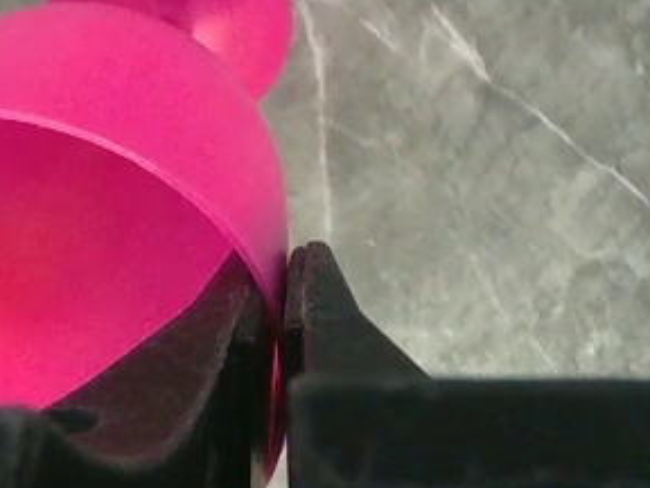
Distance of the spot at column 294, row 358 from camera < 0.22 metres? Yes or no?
Yes.
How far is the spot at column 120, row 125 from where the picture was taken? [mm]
It's 118 millimetres away.
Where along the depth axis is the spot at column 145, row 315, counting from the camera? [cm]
Close to 18.4 centimetres.
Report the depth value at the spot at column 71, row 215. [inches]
I'd say 7.2 inches.
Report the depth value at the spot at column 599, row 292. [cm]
Close to 33.0 centimetres.
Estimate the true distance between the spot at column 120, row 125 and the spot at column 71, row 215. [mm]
Estimated: 71 millimetres.
